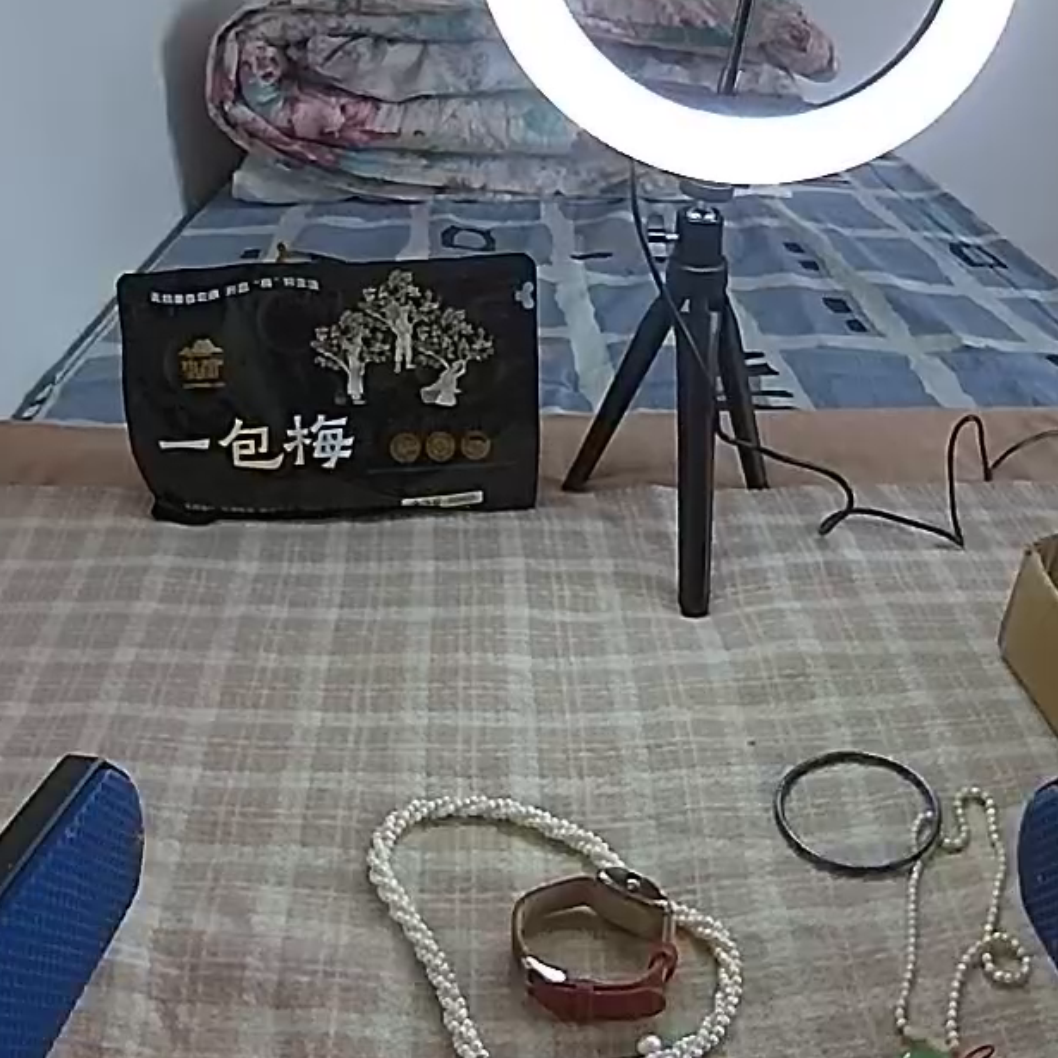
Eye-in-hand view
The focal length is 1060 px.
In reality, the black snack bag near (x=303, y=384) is 14 centimeters wide.
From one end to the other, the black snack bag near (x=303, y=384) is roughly 23 centimeters.
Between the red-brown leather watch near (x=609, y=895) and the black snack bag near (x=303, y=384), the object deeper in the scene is the black snack bag.
